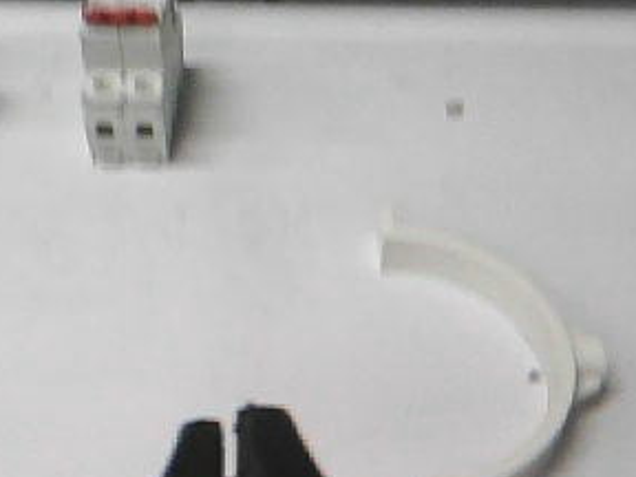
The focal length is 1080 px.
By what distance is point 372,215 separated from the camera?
1.532ft

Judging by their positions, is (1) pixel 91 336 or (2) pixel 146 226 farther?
(2) pixel 146 226

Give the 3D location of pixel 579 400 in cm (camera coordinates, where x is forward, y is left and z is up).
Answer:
(40.3, -9.3, -5.8)

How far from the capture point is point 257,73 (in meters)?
0.535

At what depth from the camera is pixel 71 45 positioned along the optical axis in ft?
1.804

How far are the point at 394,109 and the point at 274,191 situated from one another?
0.080 meters

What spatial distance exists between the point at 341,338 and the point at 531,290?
2.85 inches

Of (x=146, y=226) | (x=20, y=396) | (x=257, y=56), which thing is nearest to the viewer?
(x=20, y=396)

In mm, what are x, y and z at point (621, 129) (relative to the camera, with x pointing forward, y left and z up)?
(510, -138, 50)

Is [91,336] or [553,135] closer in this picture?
[91,336]

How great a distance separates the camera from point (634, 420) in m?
0.398

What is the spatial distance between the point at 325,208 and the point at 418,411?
0.357 ft

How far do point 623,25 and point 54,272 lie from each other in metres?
0.319

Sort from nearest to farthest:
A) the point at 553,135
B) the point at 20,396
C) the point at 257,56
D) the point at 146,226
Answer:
the point at 20,396 → the point at 146,226 → the point at 553,135 → the point at 257,56

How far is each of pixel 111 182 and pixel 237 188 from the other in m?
0.056

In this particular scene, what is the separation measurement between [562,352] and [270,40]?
9.49 inches

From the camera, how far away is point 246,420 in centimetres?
11.4

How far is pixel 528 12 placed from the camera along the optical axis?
577mm

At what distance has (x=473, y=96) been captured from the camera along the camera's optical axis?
526mm

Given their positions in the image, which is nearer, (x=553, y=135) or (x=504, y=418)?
(x=504, y=418)

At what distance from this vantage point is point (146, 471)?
0.376 metres

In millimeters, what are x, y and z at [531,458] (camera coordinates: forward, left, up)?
(362, -68, -71)

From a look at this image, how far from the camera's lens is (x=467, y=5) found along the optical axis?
582mm
